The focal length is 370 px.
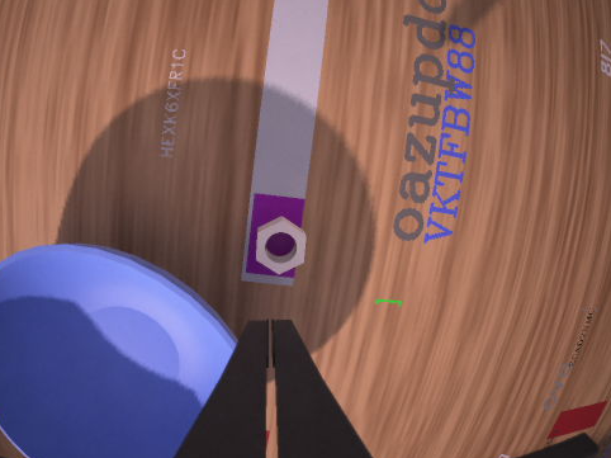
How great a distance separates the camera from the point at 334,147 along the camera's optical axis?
201 millimetres

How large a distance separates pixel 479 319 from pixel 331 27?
0.21 m

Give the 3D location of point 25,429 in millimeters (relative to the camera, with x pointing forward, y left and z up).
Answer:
(167, 179, -133)

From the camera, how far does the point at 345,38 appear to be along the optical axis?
18.9cm

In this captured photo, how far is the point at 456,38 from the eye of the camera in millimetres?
195

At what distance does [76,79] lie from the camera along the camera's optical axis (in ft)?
0.57

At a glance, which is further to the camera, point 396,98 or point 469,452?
point 469,452

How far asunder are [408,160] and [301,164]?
0.06 meters

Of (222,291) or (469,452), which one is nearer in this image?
(222,291)

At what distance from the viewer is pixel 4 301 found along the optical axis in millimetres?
159

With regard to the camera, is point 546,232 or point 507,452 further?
point 507,452

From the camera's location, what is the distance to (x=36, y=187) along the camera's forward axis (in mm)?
184

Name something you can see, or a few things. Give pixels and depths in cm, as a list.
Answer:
- nut [288, 258]: 20.2 cm
- bowl [94, 359]: 20.6 cm

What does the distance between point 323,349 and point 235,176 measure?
11.8 cm

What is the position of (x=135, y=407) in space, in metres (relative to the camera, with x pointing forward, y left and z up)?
(0.215, 0.115, -0.124)

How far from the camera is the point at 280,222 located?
192 millimetres

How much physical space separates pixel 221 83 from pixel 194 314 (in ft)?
0.42

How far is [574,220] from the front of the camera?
0.23 metres
